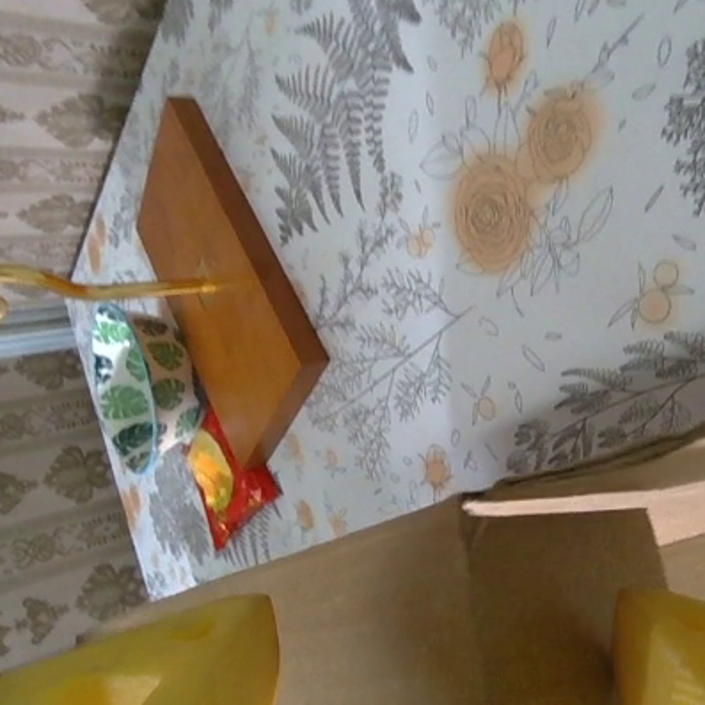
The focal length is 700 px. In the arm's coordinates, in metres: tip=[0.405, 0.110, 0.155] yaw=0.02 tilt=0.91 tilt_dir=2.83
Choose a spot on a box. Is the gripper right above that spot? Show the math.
Box: pixel (444, 631)
Where the gripper would land: (445, 624)
Error right in the picture ≈ 0.004 m
Error up in the picture ≈ 0.002 m
Picture right, in the arm's axes = (cos(yaw), sin(yaw)) = (cos(0.02), sin(0.02)) = (1.000, 0.020)
Picture up, in the arm's axes = (-sin(yaw), cos(yaw)) = (-0.020, 1.000)
Move = error right × picture right + error up × picture up = 0.004 × (1.000, 0.020) + 0.002 × (-0.020, 1.000) = (0.004, 0.002) m
New position = tip + move = (0.405, 0.110) + (0.004, 0.002) = (0.409, 0.112) m
Distance to move = √(0.004² + 0.002²) = 0.004 m
Lined up (within 0.02 m)? 0.004 < 0.02, so yes
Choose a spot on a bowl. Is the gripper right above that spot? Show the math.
Bowl: pixel (166, 421)
Where the gripper would land: (445, 624)
Error right in the picture ≈ -0.384 m
Error up in the picture ≈ -0.064 m, after correcting for the viewing angle (in raw pixels, the point is above the landing spot)
Picture right, in the arm's axes = (cos(yaw), sin(yaw)) = (cos(0.02), sin(0.02)) = (1.000, 0.020)
Picture up, in the arm's axes = (-sin(yaw), cos(yaw)) = (-0.020, 1.000)
Move = error right × picture right + error up × picture up = -0.384 × (1.000, 0.020) + (-0.064) × (-0.020, 1.000) = (-0.383, -0.072) m
New position = tip + move = (0.405, 0.110) + (-0.383, -0.072) = (0.022, 0.038) m
Distance to move = √((-0.383)² + (-0.072)²) = 0.390 m
Lined up (within 0.02 m)? 0.390 ≥ 0.02, so no
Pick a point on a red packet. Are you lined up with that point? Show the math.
Red packet: pixel (231, 492)
Where the gripper would land: (445, 624)
Error right in the picture ≈ -0.364 m
Error up in the picture ≈ -0.116 m, after correcting for the viewing angle (in raw pixels, the point is above the landing spot)
Picture right, in the arm's axes = (cos(yaw), sin(yaw)) = (cos(0.02), sin(0.02)) = (1.000, 0.020)
Picture up, in the arm's axes = (-sin(yaw), cos(yaw)) = (-0.020, 1.000)
Move = error right × picture right + error up × picture up = -0.364 × (1.000, 0.020) + (-0.116) × (-0.020, 1.000) = (-0.362, -0.123) m
New position = tip + move = (0.405, 0.110) + (-0.362, -0.123) = (0.043, -0.013) m
Distance to move = √((-0.362)² + (-0.123)²) = 0.382 m
Lined up (within 0.02 m)? 0.382 ≥ 0.02, so no
